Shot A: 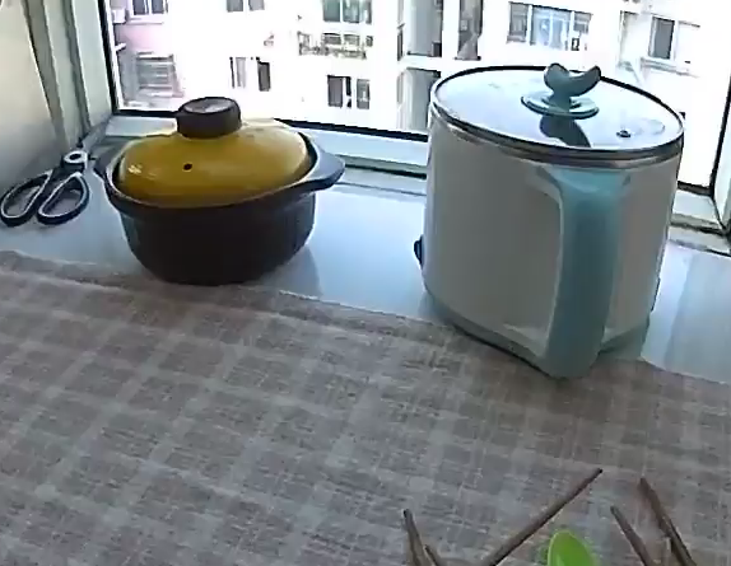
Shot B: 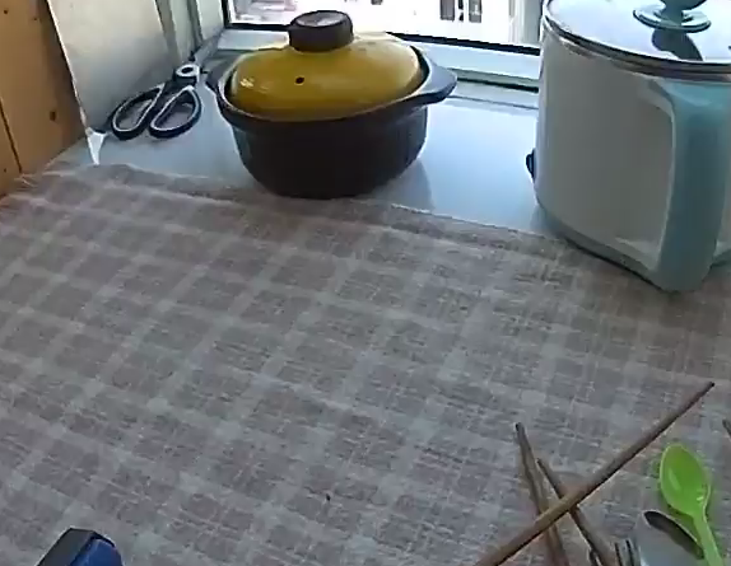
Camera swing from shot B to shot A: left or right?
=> Right.
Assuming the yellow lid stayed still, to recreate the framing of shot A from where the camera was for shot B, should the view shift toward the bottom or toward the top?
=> Toward the top.
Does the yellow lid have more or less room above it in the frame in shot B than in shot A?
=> Less.
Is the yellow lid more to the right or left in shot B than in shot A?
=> Right.
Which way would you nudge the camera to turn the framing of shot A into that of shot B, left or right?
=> Left.
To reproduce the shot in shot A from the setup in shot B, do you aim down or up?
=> Up.
